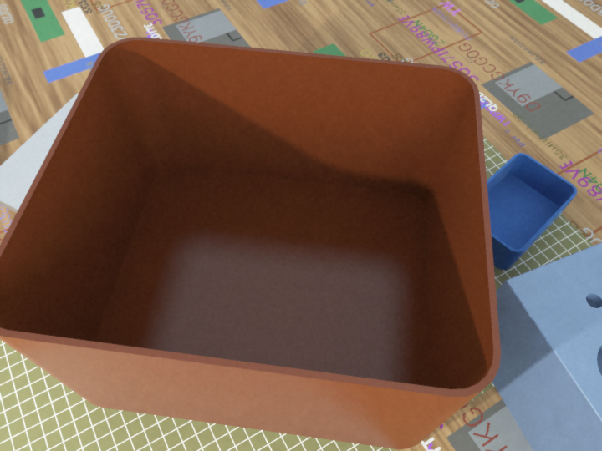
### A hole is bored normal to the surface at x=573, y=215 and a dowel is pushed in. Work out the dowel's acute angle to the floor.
90 deg

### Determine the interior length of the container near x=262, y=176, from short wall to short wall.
8 in

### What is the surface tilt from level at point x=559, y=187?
90 deg

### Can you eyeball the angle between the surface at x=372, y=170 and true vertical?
0 deg

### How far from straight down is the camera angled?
32 deg

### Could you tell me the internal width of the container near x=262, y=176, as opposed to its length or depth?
7 in

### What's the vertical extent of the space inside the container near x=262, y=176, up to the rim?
5 in

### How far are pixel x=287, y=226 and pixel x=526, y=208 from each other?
7 in

